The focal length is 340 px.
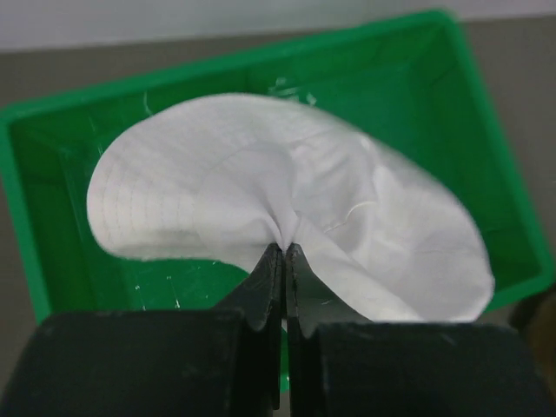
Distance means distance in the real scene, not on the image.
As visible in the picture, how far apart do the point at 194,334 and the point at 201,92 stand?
27.0 cm

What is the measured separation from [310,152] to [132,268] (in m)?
0.188

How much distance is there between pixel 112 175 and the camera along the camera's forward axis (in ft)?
0.546

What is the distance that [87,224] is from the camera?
0.280m

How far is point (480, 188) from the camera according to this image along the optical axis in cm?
30.0

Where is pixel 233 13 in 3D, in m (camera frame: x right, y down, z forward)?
(-0.044, -0.176, 0.304)

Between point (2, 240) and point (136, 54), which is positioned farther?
point (136, 54)

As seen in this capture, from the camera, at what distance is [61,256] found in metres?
0.245

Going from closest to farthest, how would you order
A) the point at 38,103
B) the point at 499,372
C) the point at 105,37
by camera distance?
the point at 499,372 → the point at 38,103 → the point at 105,37

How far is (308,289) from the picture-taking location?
0.093m

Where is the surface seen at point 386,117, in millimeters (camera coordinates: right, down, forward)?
(99, -87, 322)

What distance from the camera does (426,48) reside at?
0.306 metres

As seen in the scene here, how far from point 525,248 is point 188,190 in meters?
0.269

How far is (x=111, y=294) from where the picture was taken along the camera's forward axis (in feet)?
0.908

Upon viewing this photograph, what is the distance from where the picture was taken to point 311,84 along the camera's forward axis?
1.044ft

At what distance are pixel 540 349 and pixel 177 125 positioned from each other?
345 millimetres

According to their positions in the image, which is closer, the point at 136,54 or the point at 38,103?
the point at 38,103
